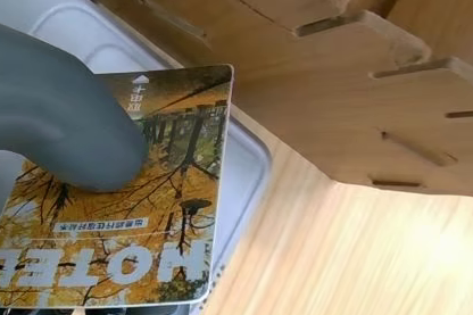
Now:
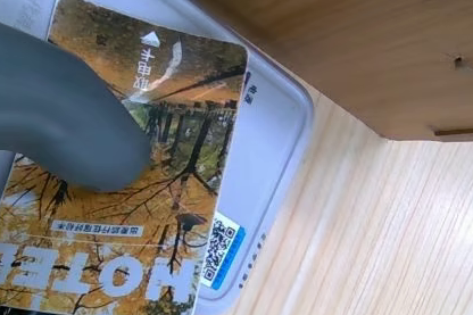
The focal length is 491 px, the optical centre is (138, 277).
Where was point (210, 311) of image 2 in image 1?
out of view
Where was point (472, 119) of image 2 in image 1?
[399, 176]
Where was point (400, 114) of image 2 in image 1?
[345, 164]
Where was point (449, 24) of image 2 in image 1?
[376, 109]
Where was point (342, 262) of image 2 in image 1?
[293, 285]
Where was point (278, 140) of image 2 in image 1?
[240, 185]
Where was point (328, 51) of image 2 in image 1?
[285, 112]
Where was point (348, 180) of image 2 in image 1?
[301, 215]
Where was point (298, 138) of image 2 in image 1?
[258, 182]
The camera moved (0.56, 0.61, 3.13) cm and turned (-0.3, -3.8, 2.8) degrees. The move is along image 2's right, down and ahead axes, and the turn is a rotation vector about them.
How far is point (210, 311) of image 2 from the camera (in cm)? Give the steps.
Match in image 1: out of view, so can't triangulate
Estimated depth ≈ 17.8 cm
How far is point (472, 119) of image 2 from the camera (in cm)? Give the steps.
Match in image 1: (399, 176)
Lens distortion: small
With the camera's turn undone = (399, 176) rotated by (0.3, 3.8, -2.8) degrees = (437, 155)
Disparity in y = 155 - 119 = 36 px
Pixels from centre = 155 - 277 = -122 px
Depth = (focal length · move down - pixels from centre · move ahead) / disparity = (491 · 0.61 - (-122) · 3.13) / 36 = (299.51 - (-381.86)) / 36 = 681.37 / 36 = 18.9 cm
